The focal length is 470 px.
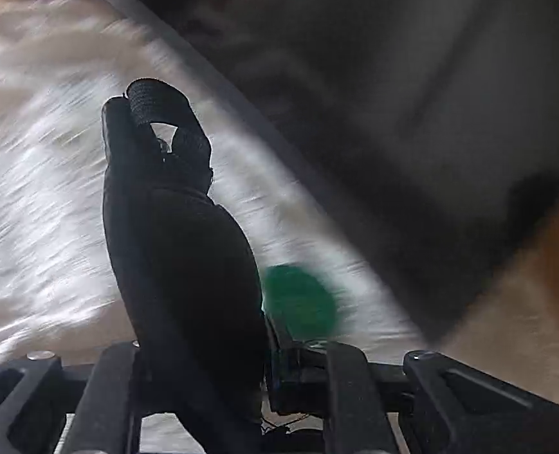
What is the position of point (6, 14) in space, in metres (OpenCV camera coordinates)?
(-0.434, -0.345, 0.629)

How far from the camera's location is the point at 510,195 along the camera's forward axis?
0.28 metres

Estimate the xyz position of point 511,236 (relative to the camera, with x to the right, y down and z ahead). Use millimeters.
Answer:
(148, 7, 282)

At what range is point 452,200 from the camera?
31.2 cm

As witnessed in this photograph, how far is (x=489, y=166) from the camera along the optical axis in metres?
0.29

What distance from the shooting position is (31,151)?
40.9 centimetres

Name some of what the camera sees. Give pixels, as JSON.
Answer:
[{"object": "black padded eye mask", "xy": [179, 236]}]

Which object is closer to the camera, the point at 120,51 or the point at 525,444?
the point at 525,444

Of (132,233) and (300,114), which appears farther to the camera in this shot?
(300,114)

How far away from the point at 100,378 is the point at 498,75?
29.3 centimetres

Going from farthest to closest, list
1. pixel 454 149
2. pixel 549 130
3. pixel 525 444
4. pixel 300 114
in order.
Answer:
1. pixel 300 114
2. pixel 454 149
3. pixel 549 130
4. pixel 525 444

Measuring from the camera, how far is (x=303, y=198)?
0.45m

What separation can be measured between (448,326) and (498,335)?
0.08 m

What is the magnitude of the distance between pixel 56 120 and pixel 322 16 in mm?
267

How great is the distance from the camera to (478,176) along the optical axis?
296 mm

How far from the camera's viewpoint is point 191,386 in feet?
0.30

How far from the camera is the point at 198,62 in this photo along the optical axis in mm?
517

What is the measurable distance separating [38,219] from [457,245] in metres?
0.33
